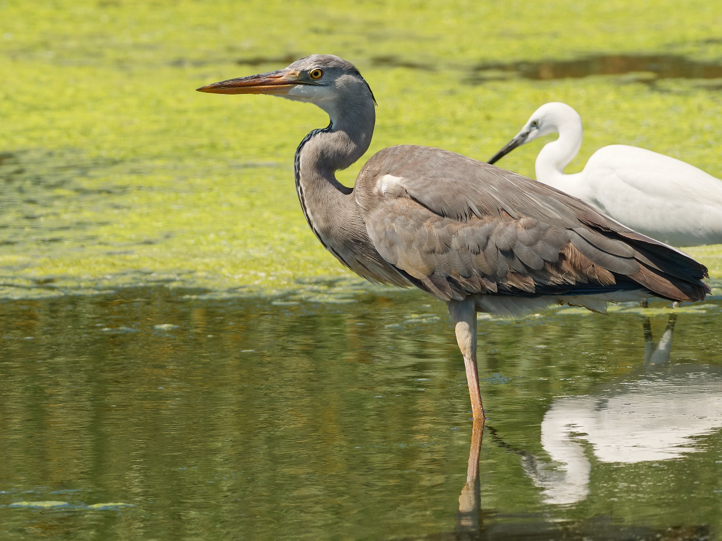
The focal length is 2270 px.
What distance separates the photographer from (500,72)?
972 inches

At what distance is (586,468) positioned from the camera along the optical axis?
7.91m

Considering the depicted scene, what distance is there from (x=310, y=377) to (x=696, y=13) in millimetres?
20092

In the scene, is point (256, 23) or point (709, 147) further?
point (256, 23)

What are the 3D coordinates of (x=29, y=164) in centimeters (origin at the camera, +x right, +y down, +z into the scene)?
(-284, -91, 1945)

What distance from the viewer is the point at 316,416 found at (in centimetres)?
920

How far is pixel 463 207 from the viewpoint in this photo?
30.4ft

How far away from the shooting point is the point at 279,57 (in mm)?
25769

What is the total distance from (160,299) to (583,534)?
650 centimetres

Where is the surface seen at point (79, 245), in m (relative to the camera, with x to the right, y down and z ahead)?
(-1.89, -0.17, 15.23)

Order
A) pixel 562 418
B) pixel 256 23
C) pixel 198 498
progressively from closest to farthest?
pixel 198 498 < pixel 562 418 < pixel 256 23

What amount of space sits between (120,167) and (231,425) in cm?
1028

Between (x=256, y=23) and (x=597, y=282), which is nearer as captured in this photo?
(x=597, y=282)

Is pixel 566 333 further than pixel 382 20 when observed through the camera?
No

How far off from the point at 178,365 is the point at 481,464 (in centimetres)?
292

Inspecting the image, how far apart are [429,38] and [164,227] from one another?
40.9 ft

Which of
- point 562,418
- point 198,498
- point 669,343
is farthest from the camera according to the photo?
point 669,343

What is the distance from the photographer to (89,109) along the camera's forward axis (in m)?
22.7

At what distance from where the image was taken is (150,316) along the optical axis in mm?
12371

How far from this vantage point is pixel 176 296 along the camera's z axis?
42.9 feet

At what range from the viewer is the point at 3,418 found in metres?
9.29

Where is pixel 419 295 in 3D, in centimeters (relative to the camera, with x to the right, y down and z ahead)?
(34, 15, 1307)

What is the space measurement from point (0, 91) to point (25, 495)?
1639 cm
